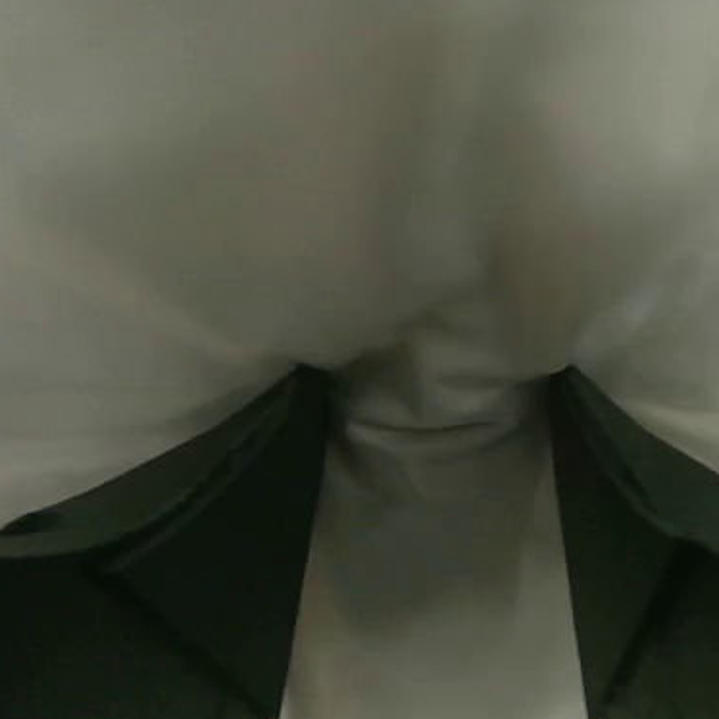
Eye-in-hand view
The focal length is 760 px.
Horizontally, the fabric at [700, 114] is offset from the gripper to the right.
Along the gripper's pointing direction, the fabric lies ahead of the fingertips by 3 centimetres.
